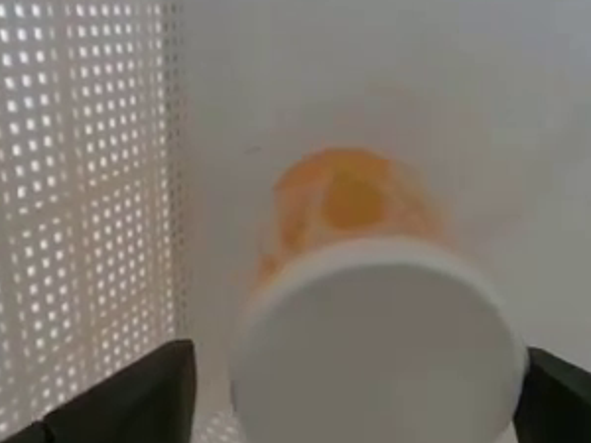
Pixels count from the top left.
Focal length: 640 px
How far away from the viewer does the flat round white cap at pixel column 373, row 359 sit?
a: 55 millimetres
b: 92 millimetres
b

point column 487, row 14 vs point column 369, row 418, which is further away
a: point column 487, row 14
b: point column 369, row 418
a

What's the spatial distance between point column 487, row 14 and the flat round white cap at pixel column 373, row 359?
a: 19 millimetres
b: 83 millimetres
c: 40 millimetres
b

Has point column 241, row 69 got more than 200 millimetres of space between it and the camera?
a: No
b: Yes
a

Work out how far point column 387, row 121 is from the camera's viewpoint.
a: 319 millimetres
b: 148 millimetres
b

